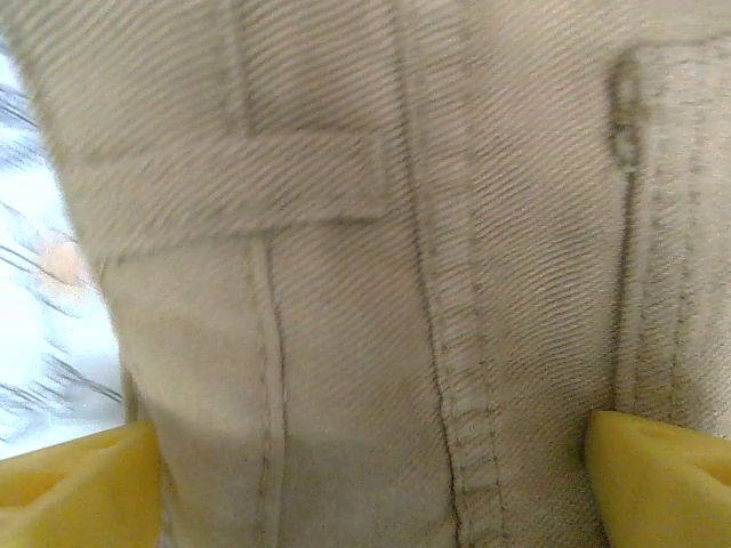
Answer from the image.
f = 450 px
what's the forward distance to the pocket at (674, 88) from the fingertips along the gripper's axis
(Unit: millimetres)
Roughly 18 mm.
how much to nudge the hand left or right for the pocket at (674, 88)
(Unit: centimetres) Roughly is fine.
That's 5 cm right.
